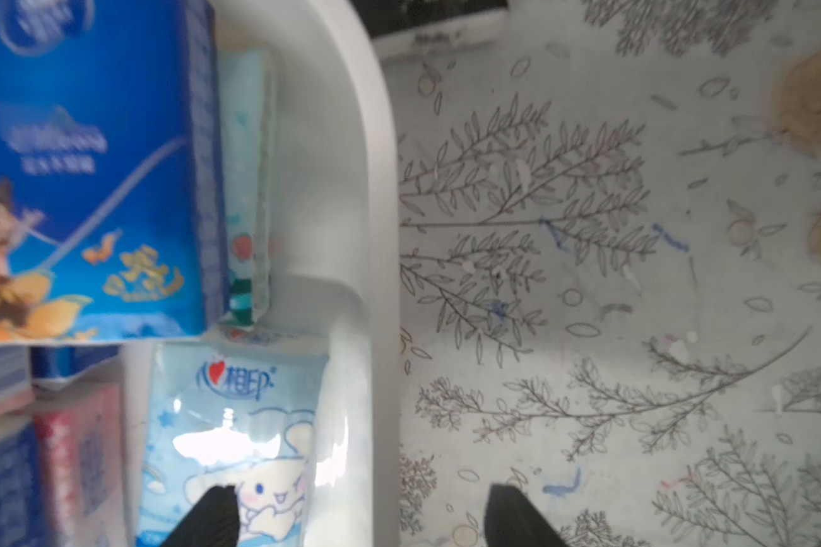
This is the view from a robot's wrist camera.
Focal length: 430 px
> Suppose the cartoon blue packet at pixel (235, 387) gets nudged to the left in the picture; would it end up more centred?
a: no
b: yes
a
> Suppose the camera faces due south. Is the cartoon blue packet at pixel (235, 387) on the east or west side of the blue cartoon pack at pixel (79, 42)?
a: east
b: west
b
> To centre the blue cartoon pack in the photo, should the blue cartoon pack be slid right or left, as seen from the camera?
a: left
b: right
b
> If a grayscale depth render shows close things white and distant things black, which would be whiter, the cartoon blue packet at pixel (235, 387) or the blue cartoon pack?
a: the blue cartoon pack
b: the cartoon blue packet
a
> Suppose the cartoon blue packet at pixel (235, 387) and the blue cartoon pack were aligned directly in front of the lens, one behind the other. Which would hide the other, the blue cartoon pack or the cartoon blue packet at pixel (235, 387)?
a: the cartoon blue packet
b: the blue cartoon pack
b
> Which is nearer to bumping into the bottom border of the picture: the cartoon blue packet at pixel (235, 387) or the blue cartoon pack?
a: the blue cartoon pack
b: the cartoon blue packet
b
